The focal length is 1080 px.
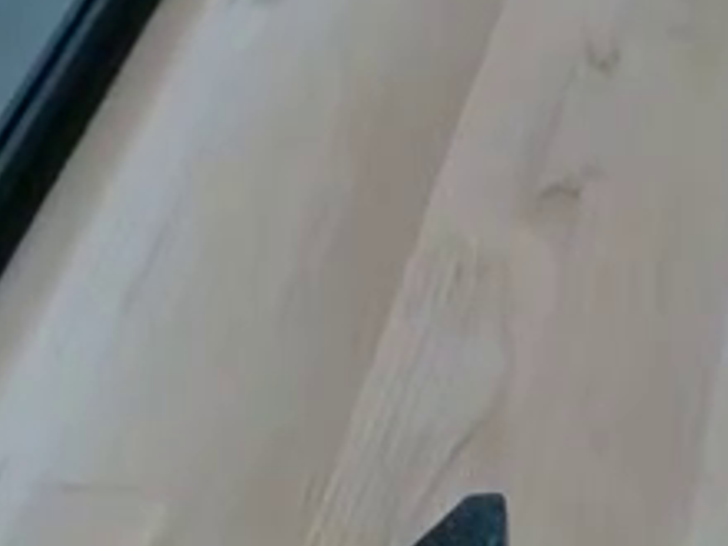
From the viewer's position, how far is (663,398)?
24.5 cm

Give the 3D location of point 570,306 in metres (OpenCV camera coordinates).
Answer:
(0.054, 0.009, 0.273)

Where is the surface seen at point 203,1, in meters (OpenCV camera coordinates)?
(-0.061, -0.105, 0.439)

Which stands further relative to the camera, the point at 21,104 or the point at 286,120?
the point at 21,104

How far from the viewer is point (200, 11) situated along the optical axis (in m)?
0.44

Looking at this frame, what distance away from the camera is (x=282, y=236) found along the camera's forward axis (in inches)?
13.32

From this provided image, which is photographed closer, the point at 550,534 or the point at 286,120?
the point at 550,534

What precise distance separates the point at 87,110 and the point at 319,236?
13.7cm

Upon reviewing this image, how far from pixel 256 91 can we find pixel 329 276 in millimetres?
99

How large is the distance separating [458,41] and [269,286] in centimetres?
10.3

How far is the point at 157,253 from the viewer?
1.183 feet

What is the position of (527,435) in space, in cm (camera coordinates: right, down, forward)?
(4.0, 3.9, 25.6)

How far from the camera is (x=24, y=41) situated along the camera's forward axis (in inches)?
94.17

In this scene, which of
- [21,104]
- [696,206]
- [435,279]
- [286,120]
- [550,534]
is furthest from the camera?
[21,104]

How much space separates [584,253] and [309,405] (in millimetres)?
84

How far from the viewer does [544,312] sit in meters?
0.28

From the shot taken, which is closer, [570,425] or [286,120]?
[570,425]

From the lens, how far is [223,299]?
33.4 centimetres

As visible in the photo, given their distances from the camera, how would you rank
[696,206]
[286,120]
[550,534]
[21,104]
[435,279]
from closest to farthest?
[550,534] → [696,206] → [435,279] → [286,120] → [21,104]

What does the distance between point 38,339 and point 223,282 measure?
0.07 m

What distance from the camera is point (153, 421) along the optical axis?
316mm

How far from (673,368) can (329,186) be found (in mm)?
135

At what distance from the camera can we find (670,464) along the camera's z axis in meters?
0.23
